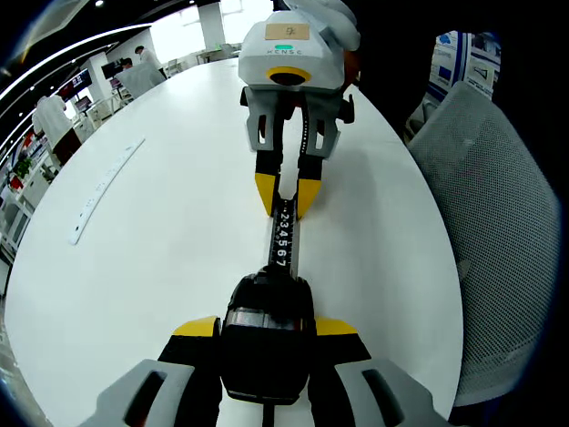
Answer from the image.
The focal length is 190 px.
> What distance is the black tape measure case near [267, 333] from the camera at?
0.072 m.
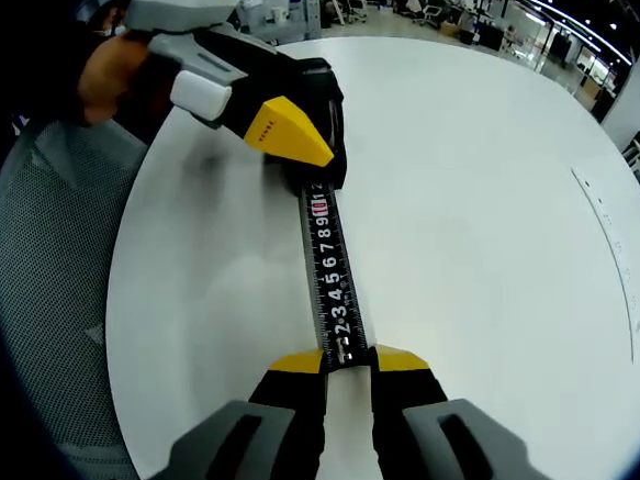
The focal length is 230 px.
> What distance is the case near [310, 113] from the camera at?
0.124 m.
